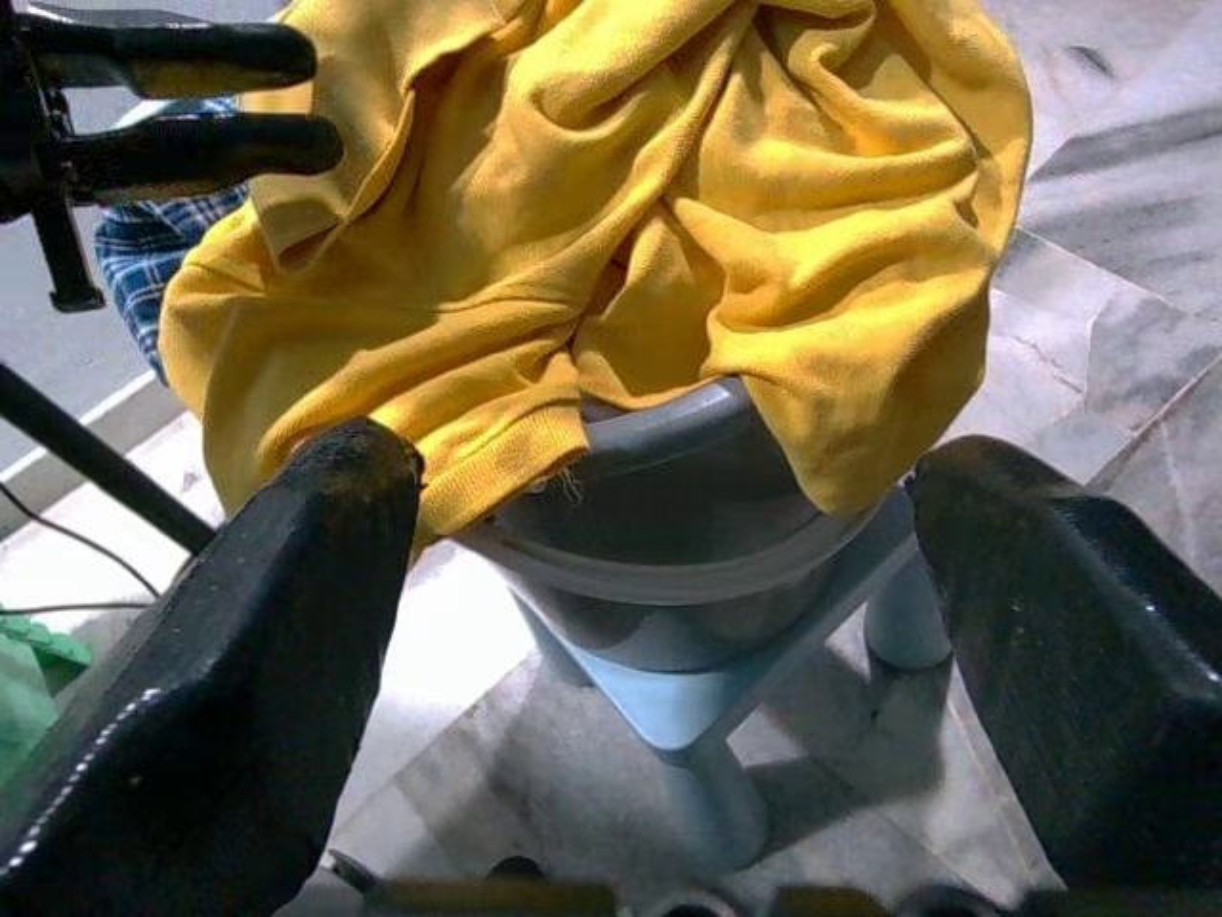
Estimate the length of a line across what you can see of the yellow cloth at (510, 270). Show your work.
True size: about 28.1 cm
Opposite edges: (182, 270), (990, 270)
Size in pixels = 990 - 182 = 808 px
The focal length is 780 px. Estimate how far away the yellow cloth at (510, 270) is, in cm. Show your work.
Distance from the camera = focal length * true size / size in pixels = 780 * 28.1 / 808 = 27.1 cm
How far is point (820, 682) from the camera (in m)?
0.766
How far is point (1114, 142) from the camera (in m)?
1.096
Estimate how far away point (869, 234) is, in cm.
24.9
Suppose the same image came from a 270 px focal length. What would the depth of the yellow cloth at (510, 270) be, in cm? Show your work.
Distance from the camera = focal length * true size / size in pixels = 270 * 28.1 / 808 = 9.4 cm
